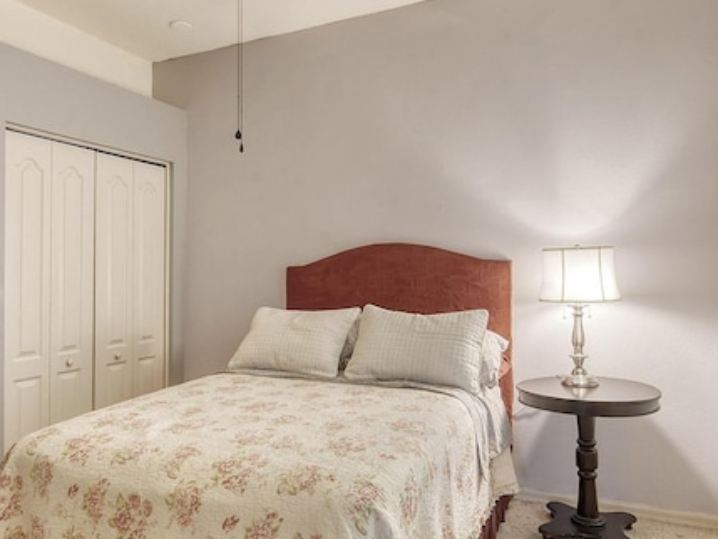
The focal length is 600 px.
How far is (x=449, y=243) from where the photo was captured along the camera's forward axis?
10.9 ft

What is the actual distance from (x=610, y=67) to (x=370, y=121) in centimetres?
126

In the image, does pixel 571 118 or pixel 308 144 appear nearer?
pixel 571 118

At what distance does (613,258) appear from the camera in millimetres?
2910

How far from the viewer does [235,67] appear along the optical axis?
3.89 metres

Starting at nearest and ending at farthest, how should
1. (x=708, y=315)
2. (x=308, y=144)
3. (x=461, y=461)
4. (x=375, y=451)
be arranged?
(x=375, y=451) → (x=461, y=461) → (x=708, y=315) → (x=308, y=144)

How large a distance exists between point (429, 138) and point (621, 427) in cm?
179

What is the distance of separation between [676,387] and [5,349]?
327 cm

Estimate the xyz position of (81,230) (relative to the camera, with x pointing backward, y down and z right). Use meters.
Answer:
(-3.30, -0.22, -1.58)

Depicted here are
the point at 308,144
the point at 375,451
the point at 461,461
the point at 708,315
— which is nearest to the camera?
the point at 375,451

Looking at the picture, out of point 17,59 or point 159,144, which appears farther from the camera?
point 159,144

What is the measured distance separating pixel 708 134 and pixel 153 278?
316 centimetres

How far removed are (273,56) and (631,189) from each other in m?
2.23

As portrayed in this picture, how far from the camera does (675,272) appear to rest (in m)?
2.92

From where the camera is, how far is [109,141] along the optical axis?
11.2ft

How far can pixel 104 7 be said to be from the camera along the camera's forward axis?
129 inches

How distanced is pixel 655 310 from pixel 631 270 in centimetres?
22

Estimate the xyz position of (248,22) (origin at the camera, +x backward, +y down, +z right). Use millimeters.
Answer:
(-3563, -1473, -665)

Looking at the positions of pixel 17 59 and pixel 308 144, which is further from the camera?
pixel 308 144

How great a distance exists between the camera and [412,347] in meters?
2.68

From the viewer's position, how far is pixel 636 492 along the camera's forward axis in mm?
2977

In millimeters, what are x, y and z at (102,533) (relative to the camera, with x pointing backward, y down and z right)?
(-1593, 729, -708)

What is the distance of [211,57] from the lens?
13.0ft
